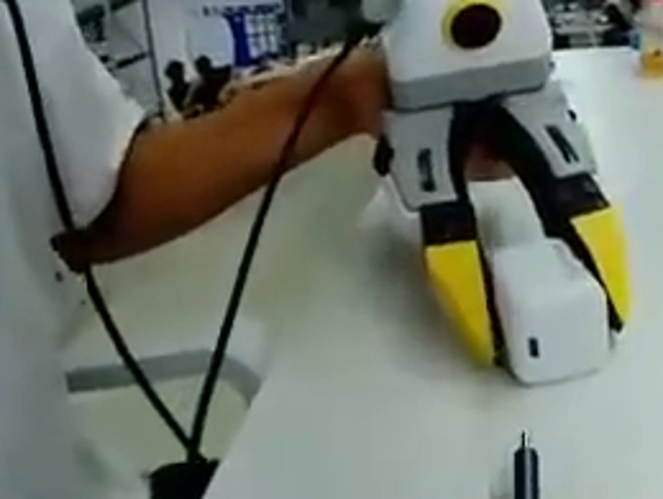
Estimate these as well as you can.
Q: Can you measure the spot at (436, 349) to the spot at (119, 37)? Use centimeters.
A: Approx. 581.5 centimeters.
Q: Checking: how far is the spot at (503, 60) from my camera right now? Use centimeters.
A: Approx. 23.1 centimeters.
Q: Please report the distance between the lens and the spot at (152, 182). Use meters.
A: Approx. 0.370 meters.
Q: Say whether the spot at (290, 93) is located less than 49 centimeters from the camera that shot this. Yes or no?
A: Yes.
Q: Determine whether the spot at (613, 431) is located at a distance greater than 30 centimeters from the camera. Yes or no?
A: No.
